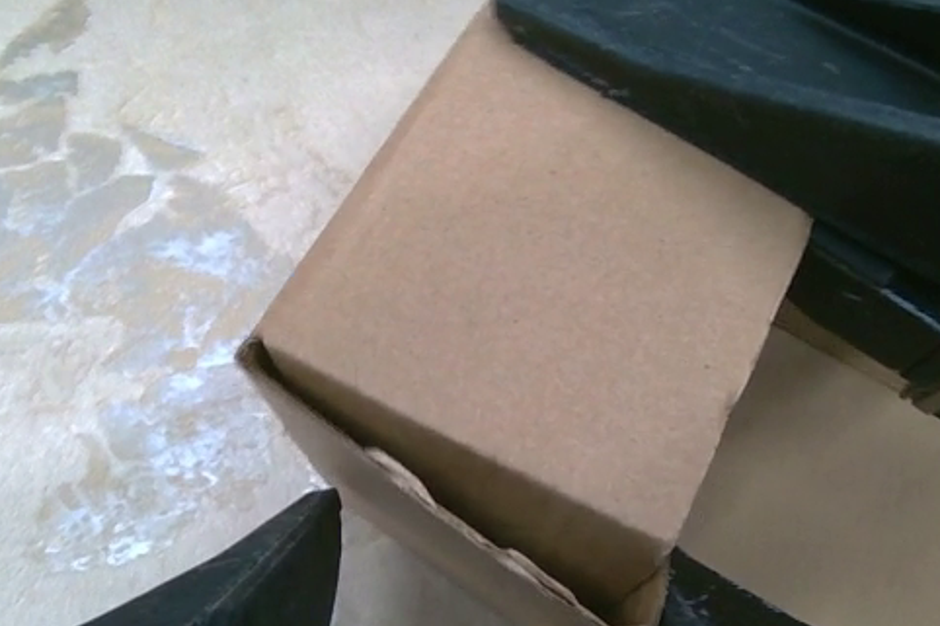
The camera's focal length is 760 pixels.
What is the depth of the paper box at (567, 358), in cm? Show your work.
Real size ≈ 5.5 cm
Edges: (342, 208), (713, 455)
Size in pixels = sqrt((713 - 342)^2 + (455 - 208)^2) = 446 px
Depth = focal length * real size / size in pixels = 760 * 5.5 / 446 = 9.4 cm
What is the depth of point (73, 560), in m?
0.175
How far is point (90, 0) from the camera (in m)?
0.230
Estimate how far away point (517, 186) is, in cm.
10.0
